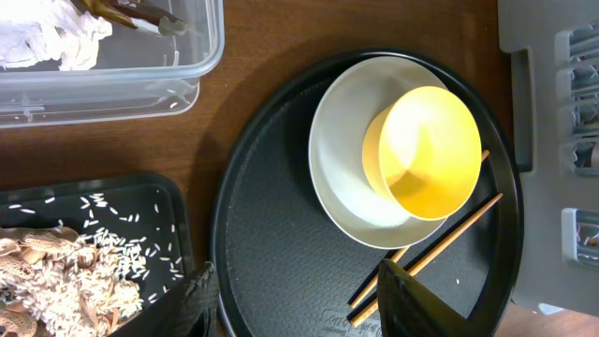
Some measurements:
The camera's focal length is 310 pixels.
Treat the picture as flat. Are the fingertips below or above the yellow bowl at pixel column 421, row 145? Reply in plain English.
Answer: In the picture, the fingertips are below the yellow bowl at pixel column 421, row 145.
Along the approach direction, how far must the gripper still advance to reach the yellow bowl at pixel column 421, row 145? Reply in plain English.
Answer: For the fingertips to be even with the yellow bowl at pixel column 421, row 145, the arm must advance 9.2 in.
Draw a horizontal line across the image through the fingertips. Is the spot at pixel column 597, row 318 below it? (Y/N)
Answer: Y.
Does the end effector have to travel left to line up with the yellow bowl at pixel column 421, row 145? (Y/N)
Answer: N
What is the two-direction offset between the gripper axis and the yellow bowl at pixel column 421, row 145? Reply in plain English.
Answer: To line the gripper up with the yellow bowl at pixel column 421, row 145 in its own frame, it should move 5.1 in right and 1.9 in down.
